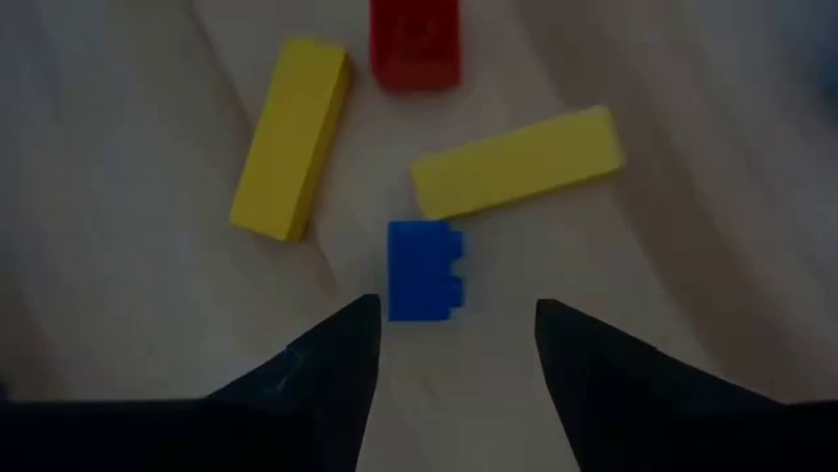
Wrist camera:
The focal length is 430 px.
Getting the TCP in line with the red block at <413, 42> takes 0.6 inches to the left and 2.7 inches up.
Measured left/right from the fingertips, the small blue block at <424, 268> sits 0.4 inches to the left.
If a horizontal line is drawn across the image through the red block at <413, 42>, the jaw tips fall below it.
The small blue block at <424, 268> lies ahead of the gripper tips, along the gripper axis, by 1.0 inches.
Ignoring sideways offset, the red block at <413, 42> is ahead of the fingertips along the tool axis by 2.6 inches.
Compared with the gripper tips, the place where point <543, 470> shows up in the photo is lower.
